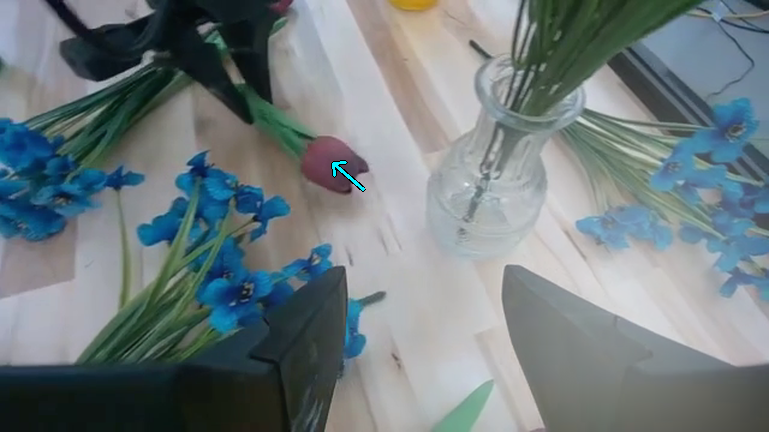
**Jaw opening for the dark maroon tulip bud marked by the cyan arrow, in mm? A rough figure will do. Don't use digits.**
Forty-four millimetres.

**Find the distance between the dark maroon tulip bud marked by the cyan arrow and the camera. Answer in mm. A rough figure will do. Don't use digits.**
Two hundred seventy-five millimetres.

